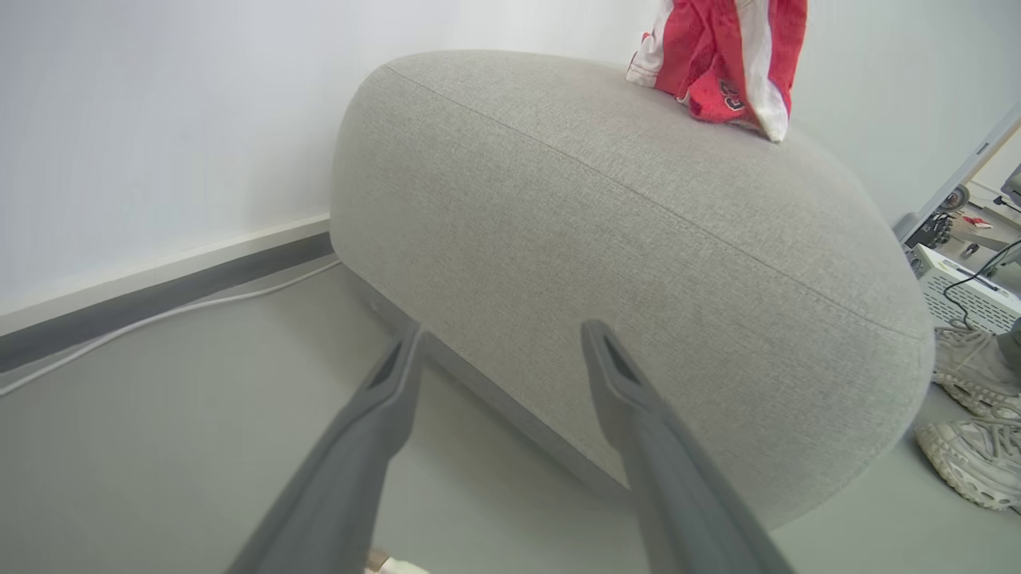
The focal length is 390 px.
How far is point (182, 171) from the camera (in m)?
0.420
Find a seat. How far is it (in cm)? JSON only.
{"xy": [622, 240], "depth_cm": 27.2}
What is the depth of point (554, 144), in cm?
29.9
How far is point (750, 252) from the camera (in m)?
0.249
